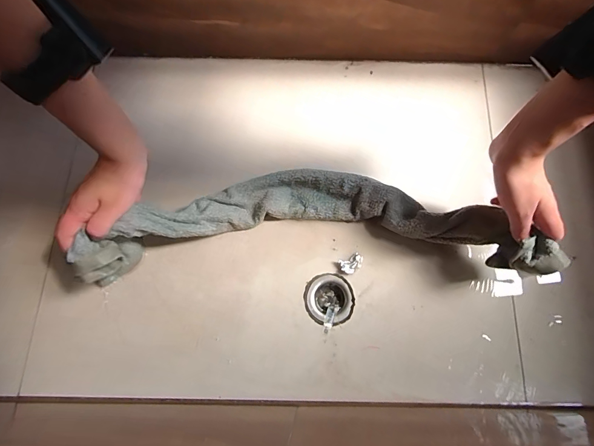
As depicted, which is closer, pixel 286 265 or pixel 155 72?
pixel 286 265

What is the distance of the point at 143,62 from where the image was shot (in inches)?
21.00

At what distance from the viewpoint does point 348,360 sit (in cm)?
40.5

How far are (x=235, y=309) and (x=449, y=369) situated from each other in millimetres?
273

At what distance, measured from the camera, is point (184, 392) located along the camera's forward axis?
405mm

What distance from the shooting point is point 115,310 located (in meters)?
0.444

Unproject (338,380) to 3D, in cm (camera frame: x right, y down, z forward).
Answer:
(5.0, 18.8, 40.0)

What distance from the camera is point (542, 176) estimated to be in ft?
1.003

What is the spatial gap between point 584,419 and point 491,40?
0.505 meters

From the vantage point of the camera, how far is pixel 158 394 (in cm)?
40.6

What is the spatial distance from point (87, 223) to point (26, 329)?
0.660ft

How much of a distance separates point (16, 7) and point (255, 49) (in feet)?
0.999

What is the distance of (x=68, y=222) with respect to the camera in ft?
1.181

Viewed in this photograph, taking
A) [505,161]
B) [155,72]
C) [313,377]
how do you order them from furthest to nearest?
[155,72]
[313,377]
[505,161]

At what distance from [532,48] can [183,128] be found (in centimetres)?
53.5

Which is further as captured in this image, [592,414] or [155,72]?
[155,72]

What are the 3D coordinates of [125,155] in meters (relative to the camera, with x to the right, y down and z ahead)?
(-0.168, -0.067, 0.346)

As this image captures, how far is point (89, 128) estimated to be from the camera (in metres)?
0.319

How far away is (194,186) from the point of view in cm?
57.4

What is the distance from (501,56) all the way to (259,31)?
35.6 centimetres

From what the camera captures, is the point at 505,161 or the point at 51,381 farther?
the point at 51,381

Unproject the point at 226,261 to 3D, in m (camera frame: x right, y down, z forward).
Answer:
(-0.091, 0.051, 0.450)

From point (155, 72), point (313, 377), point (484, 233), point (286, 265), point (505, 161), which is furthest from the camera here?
point (155, 72)
